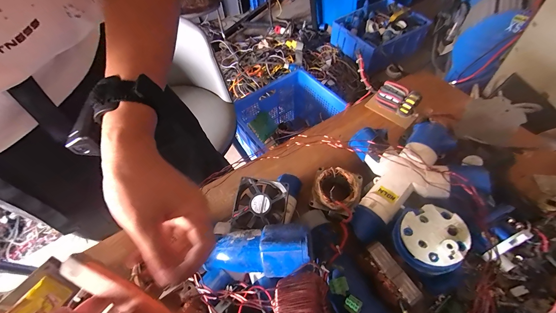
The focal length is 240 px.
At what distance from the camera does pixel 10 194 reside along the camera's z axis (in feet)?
1.22

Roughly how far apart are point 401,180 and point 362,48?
139.0 cm

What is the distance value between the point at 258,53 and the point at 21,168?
5.223 ft

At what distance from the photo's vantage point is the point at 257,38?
1905 millimetres

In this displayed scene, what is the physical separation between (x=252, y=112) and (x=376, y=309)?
38.93 inches

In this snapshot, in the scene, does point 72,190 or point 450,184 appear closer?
point 450,184

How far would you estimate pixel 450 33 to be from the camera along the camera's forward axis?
4.443 ft

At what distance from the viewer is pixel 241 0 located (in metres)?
2.12

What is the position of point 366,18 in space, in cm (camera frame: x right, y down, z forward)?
(60.2, -94.0, 161.4)

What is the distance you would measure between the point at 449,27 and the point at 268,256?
169.4 centimetres

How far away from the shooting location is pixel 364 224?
36.6 centimetres

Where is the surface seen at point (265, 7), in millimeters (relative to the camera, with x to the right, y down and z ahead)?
(-109, -1306, 2072)

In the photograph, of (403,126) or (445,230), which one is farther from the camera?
(403,126)

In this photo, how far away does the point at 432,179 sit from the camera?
0.34 meters

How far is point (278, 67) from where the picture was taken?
5.281 feet

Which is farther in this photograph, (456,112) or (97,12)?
(456,112)

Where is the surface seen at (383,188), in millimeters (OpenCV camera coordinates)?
(162, 50, 362)

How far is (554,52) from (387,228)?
0.99 m

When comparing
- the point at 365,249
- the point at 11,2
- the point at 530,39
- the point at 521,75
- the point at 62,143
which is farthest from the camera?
the point at 521,75

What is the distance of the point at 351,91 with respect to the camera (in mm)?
1493

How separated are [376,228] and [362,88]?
136.0 centimetres

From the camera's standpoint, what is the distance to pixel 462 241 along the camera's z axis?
26.0cm

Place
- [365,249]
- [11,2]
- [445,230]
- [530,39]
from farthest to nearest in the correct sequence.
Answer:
[530,39], [365,249], [445,230], [11,2]
